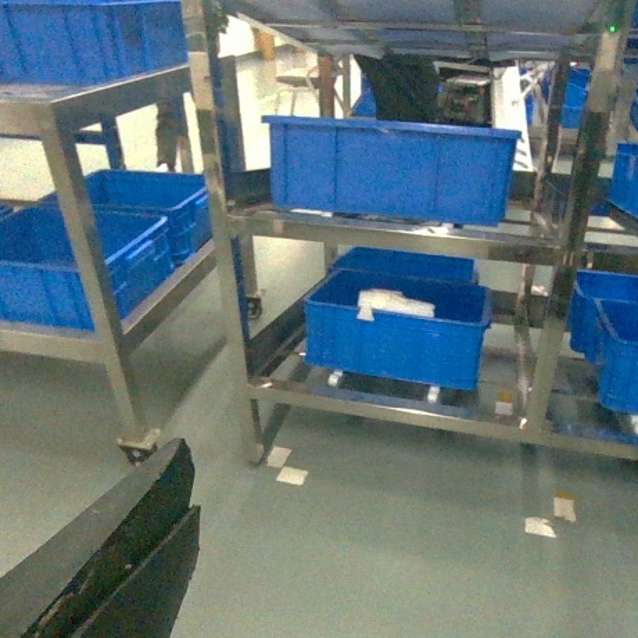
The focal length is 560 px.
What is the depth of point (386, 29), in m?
1.15
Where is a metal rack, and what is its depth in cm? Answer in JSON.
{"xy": [470, 17], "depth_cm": 97.2}
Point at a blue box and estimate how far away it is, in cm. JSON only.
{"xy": [407, 347], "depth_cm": 128.6}
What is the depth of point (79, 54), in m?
1.21
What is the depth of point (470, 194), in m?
1.03
